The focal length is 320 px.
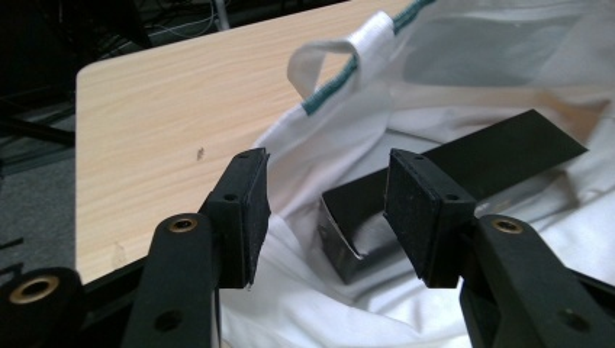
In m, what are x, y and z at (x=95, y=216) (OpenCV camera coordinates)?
(-0.177, 0.036, 0.260)

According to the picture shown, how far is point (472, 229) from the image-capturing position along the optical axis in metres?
0.076

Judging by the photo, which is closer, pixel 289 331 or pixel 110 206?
pixel 289 331

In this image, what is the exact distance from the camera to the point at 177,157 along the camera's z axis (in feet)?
0.980

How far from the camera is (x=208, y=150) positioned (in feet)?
0.993

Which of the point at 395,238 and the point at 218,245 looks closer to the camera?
the point at 218,245

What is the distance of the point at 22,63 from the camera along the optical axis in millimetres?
1133

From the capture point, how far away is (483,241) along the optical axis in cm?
6.8

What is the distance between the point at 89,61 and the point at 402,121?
1.582 meters

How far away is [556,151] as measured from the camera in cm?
21.8

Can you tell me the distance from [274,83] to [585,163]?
0.296 meters

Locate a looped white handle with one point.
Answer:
(324, 61)

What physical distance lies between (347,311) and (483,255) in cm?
12.3

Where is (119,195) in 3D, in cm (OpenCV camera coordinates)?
(-16.4, 1.8, 27.3)

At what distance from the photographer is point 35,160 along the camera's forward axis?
1131 millimetres

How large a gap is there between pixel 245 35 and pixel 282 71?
103mm

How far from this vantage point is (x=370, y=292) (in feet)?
0.680

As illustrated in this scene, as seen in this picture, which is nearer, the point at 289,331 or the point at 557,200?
the point at 289,331
